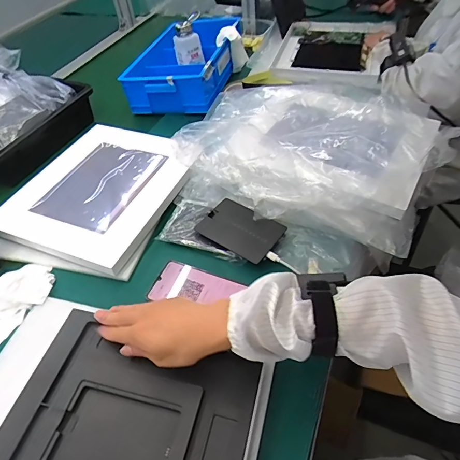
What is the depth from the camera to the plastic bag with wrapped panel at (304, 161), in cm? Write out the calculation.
Edge pixels: (174, 138), (412, 208)
Actual size across the view: about 41.0 cm
Apparent size = sqrt((412 - 174)^2 + (208 - 138)^2) = 248 px
Focal length: about 370 px
Depth = focal length * actual size / apparent size = 370 * 41.0 / 248 = 61.2 cm
